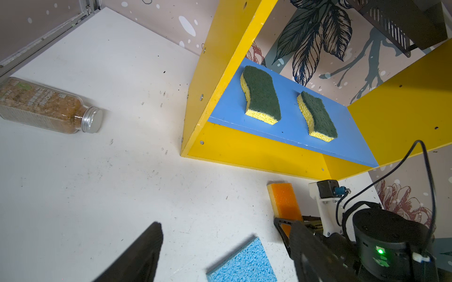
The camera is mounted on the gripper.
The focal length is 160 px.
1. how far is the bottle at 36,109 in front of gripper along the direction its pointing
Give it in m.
0.164 m
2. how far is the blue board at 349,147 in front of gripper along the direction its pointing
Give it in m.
0.285 m
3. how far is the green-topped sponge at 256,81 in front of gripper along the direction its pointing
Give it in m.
0.255 m
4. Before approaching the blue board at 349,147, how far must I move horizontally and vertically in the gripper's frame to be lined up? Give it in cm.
right by 32.0 cm, down by 11.5 cm
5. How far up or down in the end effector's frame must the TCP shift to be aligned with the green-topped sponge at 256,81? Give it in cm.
up by 4.1 cm
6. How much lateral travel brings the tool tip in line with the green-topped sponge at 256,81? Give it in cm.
right by 6.5 cm
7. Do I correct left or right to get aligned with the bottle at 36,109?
left
